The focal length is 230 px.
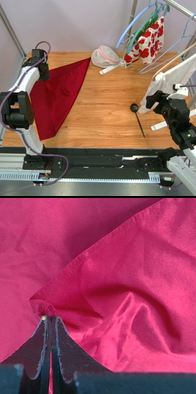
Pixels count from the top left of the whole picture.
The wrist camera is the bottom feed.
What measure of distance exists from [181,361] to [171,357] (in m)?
0.012

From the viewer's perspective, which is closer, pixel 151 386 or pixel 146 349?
pixel 151 386

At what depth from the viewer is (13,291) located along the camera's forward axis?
0.245m

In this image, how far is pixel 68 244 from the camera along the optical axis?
23.7 centimetres

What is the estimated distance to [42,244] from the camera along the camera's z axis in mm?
234

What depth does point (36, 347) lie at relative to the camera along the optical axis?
0.297ft

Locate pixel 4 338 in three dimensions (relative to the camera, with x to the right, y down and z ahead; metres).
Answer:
(-0.109, 0.050, 0.259)

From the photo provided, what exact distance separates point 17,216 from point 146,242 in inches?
5.14

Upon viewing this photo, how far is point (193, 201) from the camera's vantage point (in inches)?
9.23

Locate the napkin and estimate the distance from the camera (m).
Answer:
(36, 225), 0.229 m

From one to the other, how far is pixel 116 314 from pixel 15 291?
11.0 centimetres

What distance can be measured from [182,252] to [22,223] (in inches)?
6.36

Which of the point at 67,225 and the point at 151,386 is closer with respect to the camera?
the point at 151,386

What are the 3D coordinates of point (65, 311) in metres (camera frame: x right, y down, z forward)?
(-0.033, 0.015, 0.231)

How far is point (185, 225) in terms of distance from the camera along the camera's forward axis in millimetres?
239

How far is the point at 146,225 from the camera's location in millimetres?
235

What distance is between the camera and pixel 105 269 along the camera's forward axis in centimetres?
23.5

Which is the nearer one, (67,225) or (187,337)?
(67,225)
